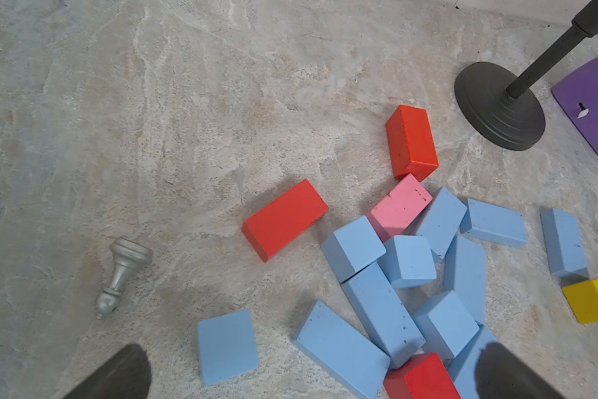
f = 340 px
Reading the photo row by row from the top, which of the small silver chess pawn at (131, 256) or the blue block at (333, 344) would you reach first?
The small silver chess pawn
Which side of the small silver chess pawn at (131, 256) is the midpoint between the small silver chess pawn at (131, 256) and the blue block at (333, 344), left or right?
Right
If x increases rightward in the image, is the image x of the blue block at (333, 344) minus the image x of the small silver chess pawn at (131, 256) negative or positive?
Positive
